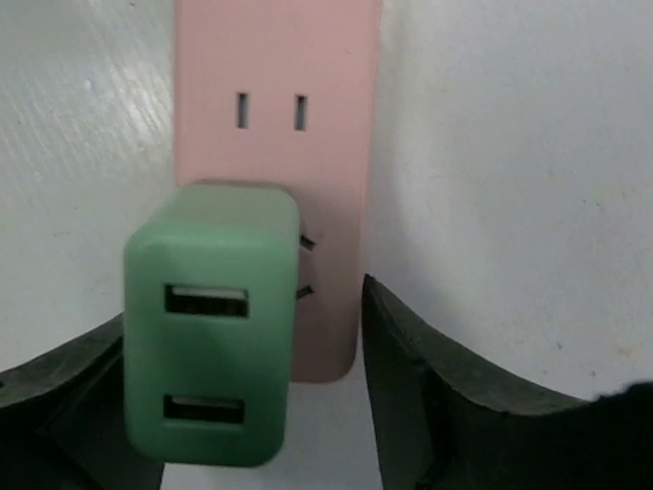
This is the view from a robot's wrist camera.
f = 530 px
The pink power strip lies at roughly 11cm from the camera.
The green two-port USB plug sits 7cm from the gripper's fingertips.
